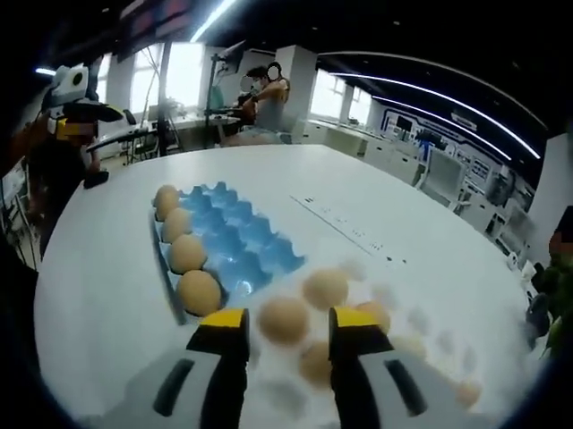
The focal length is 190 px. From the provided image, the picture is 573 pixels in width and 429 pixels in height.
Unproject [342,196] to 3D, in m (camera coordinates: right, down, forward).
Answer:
(0.133, -0.061, 0.454)

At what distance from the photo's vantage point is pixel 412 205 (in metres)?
0.509

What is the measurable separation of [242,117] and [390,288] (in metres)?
2.291

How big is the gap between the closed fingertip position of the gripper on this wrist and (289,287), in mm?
47

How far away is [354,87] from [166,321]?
7.585m

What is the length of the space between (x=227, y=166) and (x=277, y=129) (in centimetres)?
153.8

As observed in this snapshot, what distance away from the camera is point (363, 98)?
18.545 ft

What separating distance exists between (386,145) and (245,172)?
2351 millimetres

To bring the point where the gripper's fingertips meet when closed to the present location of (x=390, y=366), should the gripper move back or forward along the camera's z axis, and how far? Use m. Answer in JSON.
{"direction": "back", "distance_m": 0.084}

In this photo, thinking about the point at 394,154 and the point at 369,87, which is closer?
the point at 394,154

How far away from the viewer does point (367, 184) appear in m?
0.574

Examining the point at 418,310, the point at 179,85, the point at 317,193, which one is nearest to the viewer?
the point at 418,310

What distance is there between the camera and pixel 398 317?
0.503 feet

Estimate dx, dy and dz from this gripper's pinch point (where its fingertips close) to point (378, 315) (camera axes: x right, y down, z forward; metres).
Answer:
(0.064, 0.025, 0.003)

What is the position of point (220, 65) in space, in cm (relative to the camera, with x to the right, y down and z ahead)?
(-68.1, -154.8, 130.7)

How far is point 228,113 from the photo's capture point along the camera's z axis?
1.777 metres

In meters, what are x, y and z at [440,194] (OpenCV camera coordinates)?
(1.411, -0.243, 1.329)

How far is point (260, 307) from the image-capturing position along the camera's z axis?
0.148 metres

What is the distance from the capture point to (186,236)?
0.175m

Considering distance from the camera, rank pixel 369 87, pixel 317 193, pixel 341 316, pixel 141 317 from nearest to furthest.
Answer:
pixel 341 316, pixel 141 317, pixel 317 193, pixel 369 87

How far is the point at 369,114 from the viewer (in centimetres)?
609.4

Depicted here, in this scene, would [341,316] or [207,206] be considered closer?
[341,316]

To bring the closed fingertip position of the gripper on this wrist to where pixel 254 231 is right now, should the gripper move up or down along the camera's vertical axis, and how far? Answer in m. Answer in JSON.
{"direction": "up", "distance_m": 0.041}

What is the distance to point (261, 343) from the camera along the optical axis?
0.123m

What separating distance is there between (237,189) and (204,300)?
29.6cm

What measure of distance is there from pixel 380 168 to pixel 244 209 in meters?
2.505

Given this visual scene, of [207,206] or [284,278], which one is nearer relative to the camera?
[284,278]
